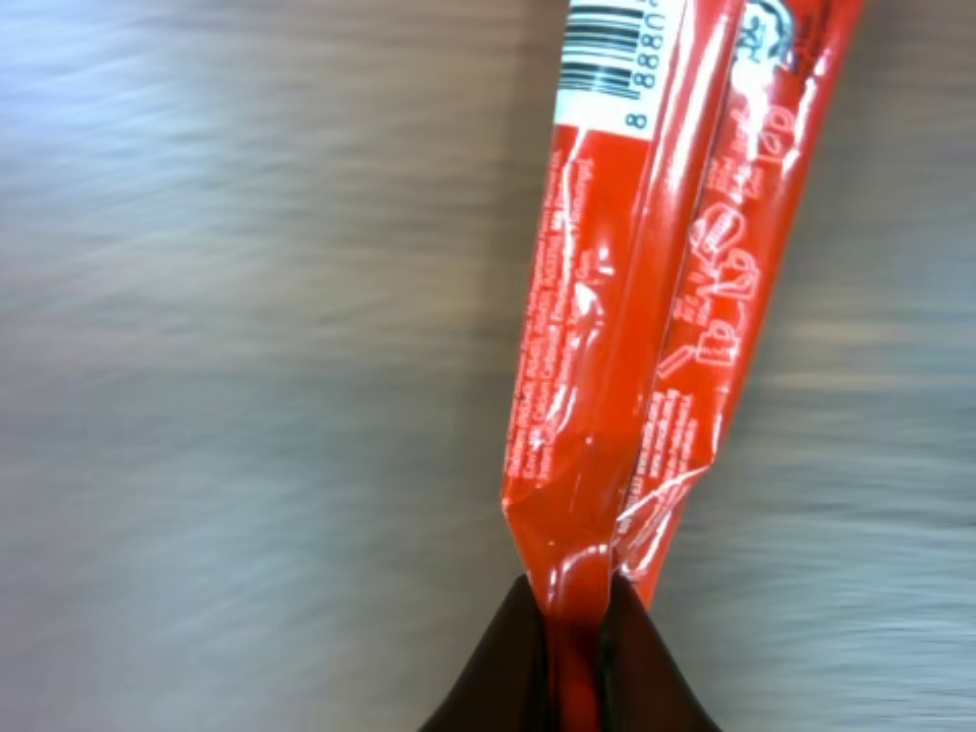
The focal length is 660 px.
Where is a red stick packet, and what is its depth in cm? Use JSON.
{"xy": [794, 37], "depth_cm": 7.3}
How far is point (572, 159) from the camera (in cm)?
7.5
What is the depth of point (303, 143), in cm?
8.2
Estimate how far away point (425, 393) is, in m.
0.091
